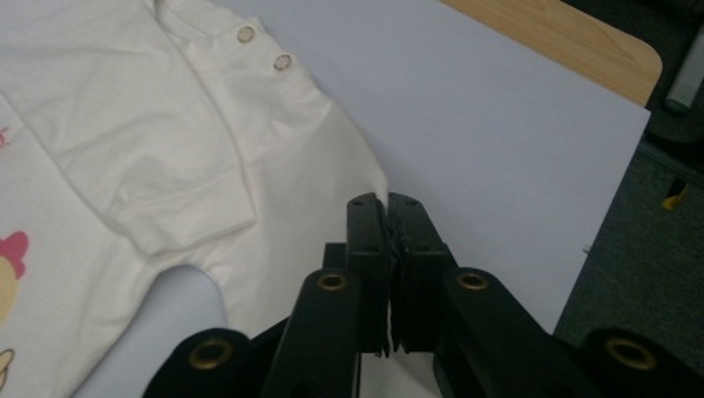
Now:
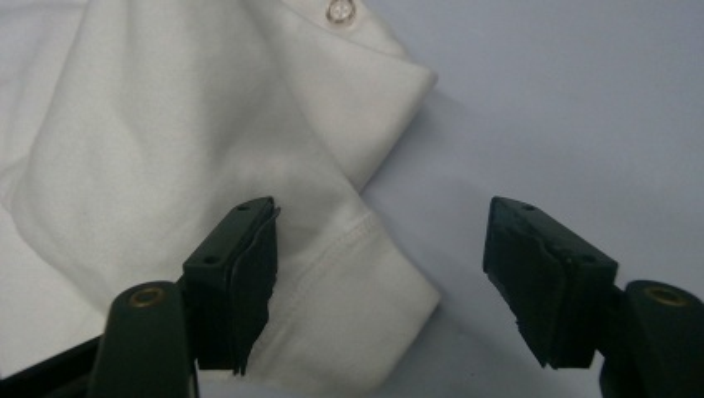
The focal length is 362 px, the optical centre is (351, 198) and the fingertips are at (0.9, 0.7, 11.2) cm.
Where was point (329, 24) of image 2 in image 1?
[275, 70]
